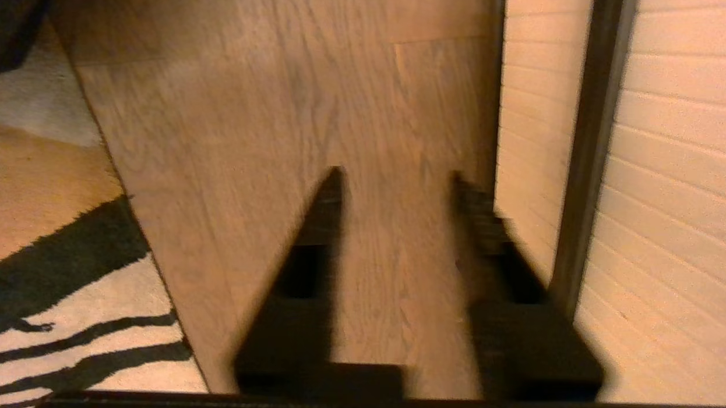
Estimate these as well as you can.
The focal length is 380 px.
Operator: Estimate how far the zebra rug near x=59, y=308 lies from pixel x=29, y=134 in the physical scene. [meters]
Robot: 0.242
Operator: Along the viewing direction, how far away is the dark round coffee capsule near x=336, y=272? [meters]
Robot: not in the image
Operator: Is the camera more than 0.3 m away from pixel x=422, y=213? True or false?
Robot: true
